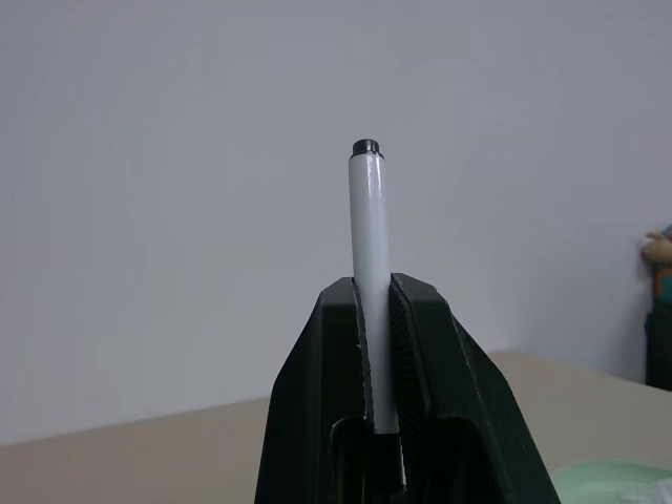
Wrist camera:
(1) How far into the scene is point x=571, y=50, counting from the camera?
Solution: 85.4 cm
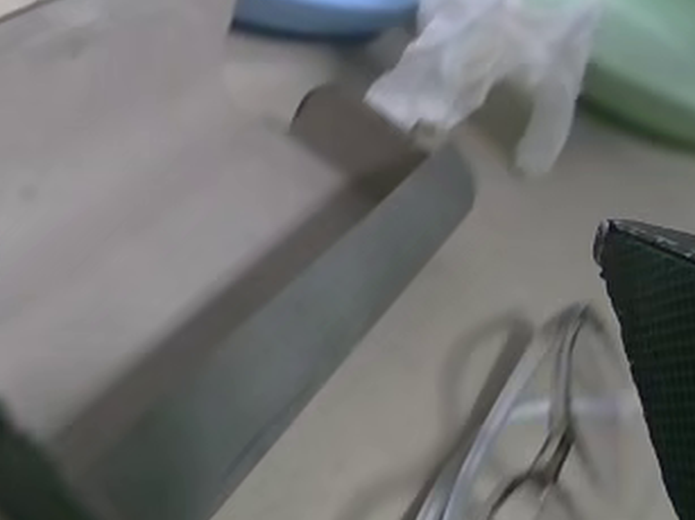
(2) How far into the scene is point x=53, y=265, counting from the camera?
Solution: 20.1 cm
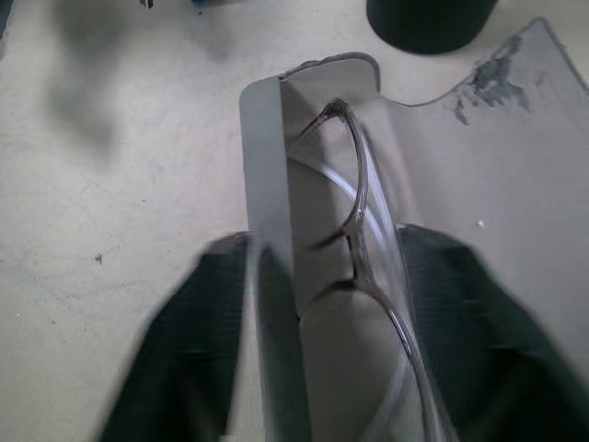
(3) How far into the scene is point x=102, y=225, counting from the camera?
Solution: 15.4 cm
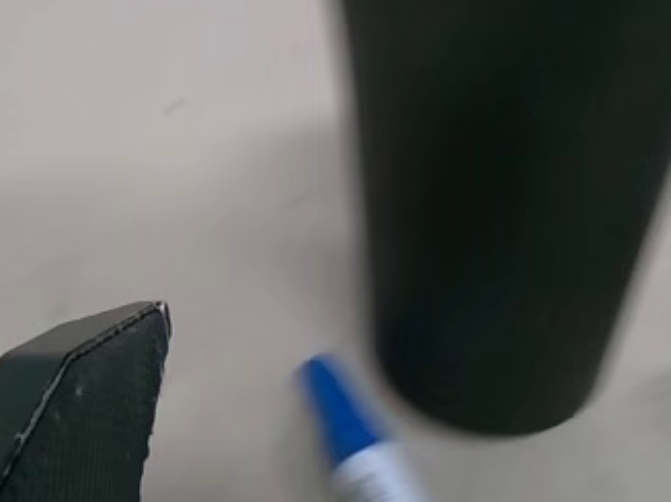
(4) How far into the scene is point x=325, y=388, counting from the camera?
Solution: 18.3 cm
